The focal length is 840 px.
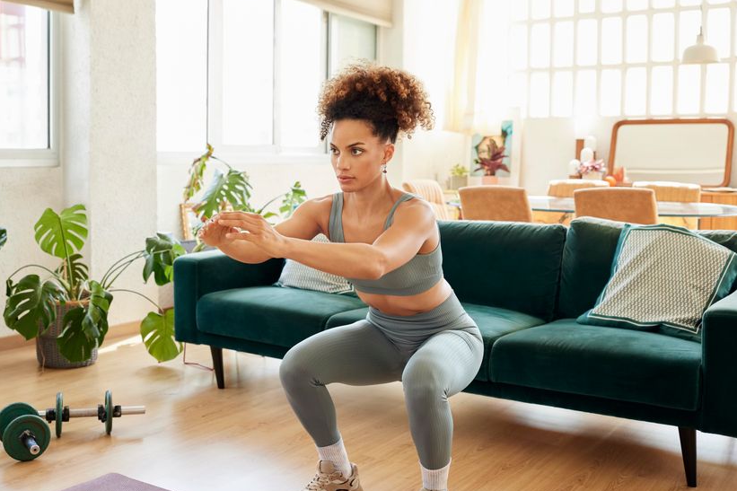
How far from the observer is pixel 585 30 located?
24.3ft

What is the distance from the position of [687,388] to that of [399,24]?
5.22 metres

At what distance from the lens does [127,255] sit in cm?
489

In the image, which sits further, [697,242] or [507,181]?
[507,181]

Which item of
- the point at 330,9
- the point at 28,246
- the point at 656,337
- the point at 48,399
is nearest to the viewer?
the point at 656,337

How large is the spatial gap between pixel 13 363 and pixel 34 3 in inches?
74.8

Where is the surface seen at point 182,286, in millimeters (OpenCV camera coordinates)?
(-866, 192, 3888)

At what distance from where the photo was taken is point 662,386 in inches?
107

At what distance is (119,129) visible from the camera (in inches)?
188

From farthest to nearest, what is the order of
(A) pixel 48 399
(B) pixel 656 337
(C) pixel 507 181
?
(C) pixel 507 181
(A) pixel 48 399
(B) pixel 656 337

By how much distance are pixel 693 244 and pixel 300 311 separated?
156 centimetres

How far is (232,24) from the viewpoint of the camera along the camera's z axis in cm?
595

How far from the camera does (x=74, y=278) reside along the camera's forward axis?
168 inches

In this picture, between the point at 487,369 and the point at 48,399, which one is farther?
the point at 48,399

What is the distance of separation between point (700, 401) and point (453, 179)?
17.3 ft

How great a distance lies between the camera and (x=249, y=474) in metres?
2.79

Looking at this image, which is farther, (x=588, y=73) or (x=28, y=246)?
(x=588, y=73)

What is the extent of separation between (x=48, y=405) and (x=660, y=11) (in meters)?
5.81

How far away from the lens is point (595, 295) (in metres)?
3.46

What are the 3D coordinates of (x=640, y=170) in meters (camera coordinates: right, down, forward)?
(2.28, -0.64, 7.12)

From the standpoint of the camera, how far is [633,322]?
3.14 metres

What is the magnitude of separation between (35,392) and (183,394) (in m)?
0.67

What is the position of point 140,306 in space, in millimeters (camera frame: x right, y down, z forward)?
(-1385, 370, 5064)
